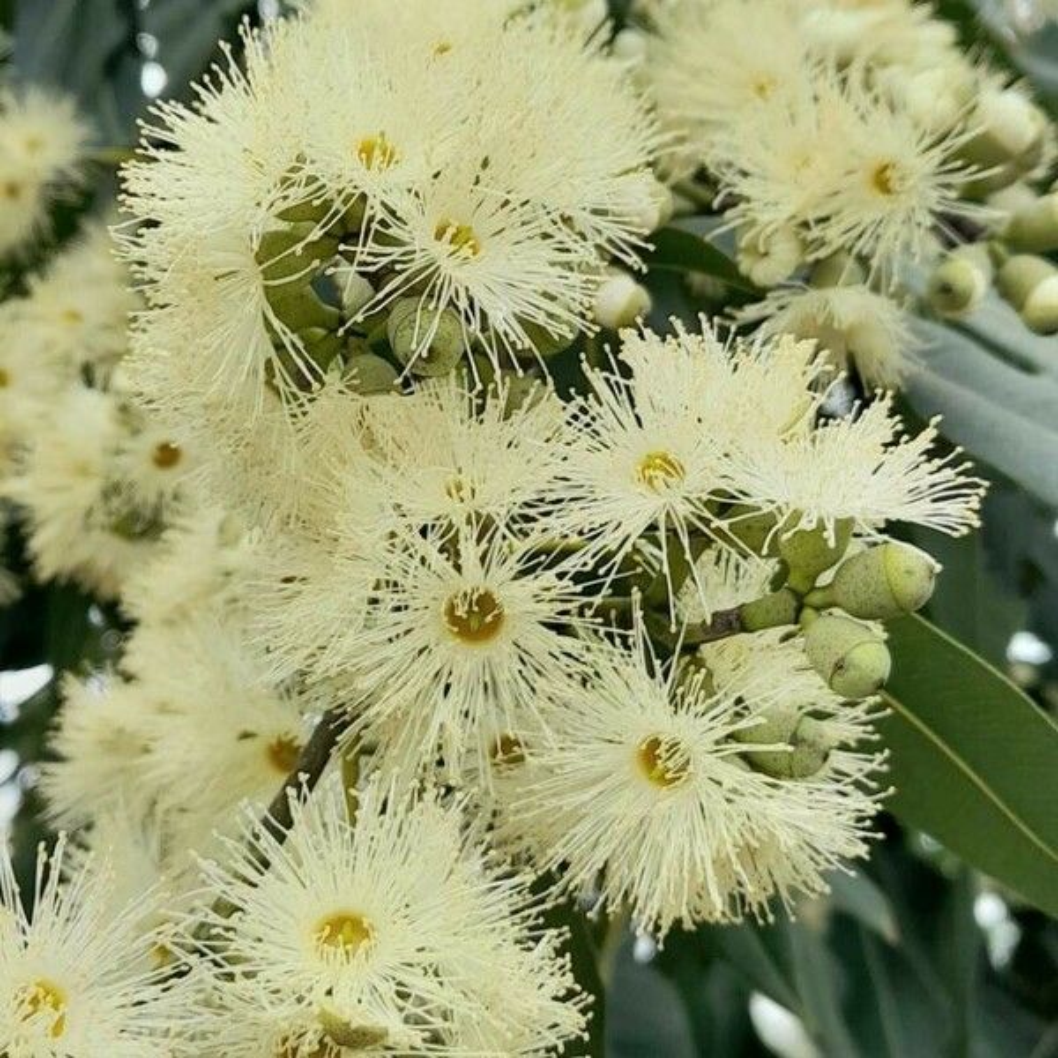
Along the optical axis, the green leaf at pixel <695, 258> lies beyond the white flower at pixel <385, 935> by 6.4 centimeters.
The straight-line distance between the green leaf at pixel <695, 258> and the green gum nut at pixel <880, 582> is 7.1 centimeters.
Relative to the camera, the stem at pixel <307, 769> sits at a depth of 23.2 centimeters.
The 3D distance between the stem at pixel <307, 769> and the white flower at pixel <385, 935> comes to 1.9 centimeters.
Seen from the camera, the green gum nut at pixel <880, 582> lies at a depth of 22.0 centimeters.
